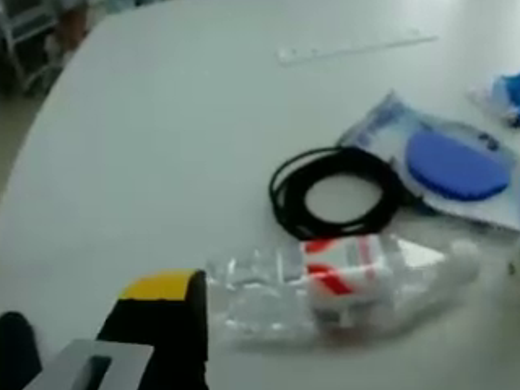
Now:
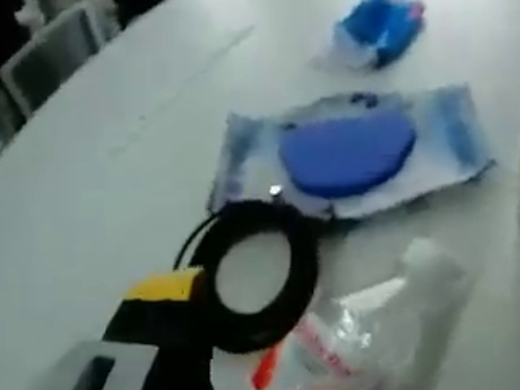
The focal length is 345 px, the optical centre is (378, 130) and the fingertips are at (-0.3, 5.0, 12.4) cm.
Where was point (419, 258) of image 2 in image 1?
[463, 251]
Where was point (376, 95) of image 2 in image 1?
[498, 142]
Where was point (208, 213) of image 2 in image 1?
[335, 144]
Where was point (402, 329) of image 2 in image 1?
[420, 279]
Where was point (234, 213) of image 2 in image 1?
[352, 156]
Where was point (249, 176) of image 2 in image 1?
[379, 139]
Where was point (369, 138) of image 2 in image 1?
[474, 168]
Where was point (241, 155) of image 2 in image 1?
[382, 122]
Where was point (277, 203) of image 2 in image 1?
[388, 167]
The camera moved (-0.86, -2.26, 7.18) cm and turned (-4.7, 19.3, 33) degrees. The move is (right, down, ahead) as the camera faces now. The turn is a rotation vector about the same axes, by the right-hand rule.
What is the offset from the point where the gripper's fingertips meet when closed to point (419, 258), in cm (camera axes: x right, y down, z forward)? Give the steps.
Same point in image 1: (463, 251)
Lens distortion: small
With the camera's turn undone = (463, 251) rotated by (4.7, -19.3, -33) degrees = (391, 187)
Parallax in y = 187 - 258 = -71 px
Pixels from centre = 187 - 130 = 57 px
Depth = (focal length * move down - pixels from centre * move ahead) / parallax = (345 * (-2.26) - 57 * 7.18) / (-71) = (-779.7 - 409.26) / (-71) = -1188.96 / (-71) = 16.7 cm
Right of the camera: about 2.1 cm
Down from the camera: about 6.6 cm
From the fingertips = (right, down, depth) - fingertips = (2.1, 6.6, 16.7) - (-0.3, 5.0, 12.4) = (2.4, 1.6, 4.3) cm
Between the fingers? no
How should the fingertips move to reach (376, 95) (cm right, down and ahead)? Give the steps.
Same point in image 1: (498, 142)
Lens distortion: too large to triangulate
Estimated depth: about 30.7 cm
Right of the camera = (x - centre x) * depth / focal length = (376 - 378) * 30.7 / 345 = -0.2 cm
Down from the camera = (y - centre y) * depth / focal length = (95 - 130) * 30.7 / 345 = -3.1 cm
From the fingertips = (right, down, depth) - fingertips = (-0.2, -3.1, 30.7) - (-0.3, 5.0, 12.4) = (0.1, -8.1, 18.3) cm
Between the fingers? no
